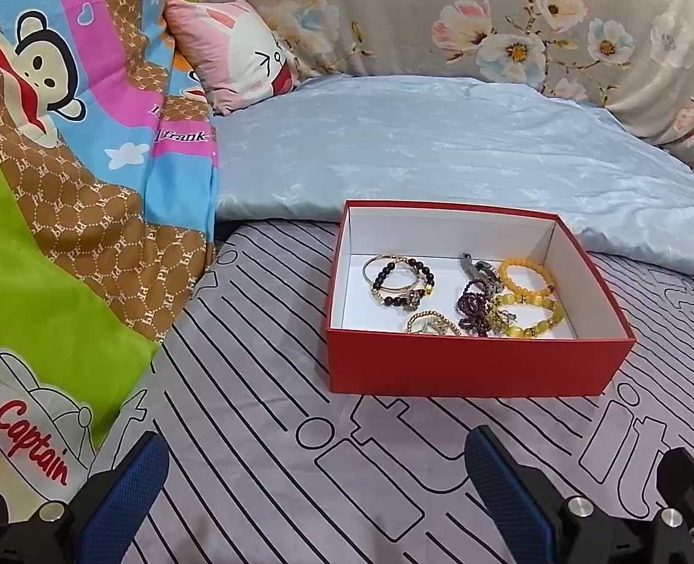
Question: For this photo, is the spot at pixel x=301, y=362 or the spot at pixel x=355, y=32 closer to the camera?
Answer: spot at pixel x=301, y=362

Question: the depth at the spot at pixel x=259, y=371? (Unit: centimetres)
Answer: 27.7

Question: Quick one: depth of the spot at pixel x=321, y=412? (Unit: centimetres)
Answer: 25.0

Question: Is the spot at pixel x=225, y=224 nearer the camera than the spot at pixel x=9, y=321 is? (yes/no)
Answer: no

Question: Could you check if the spot at pixel x=554, y=365 is closer to the camera than 10cm? (yes/no)
Answer: no

Question: Any idea how far the spot at pixel x=301, y=362 is from the spot at pixel x=259, y=371? (Unit: centimetres)
Answer: 3.3

Question: What's the spatial distance between the spot at pixel x=9, y=321 and the spot at pixel x=355, y=32? (Unit: centimetres)
Answer: 109.6

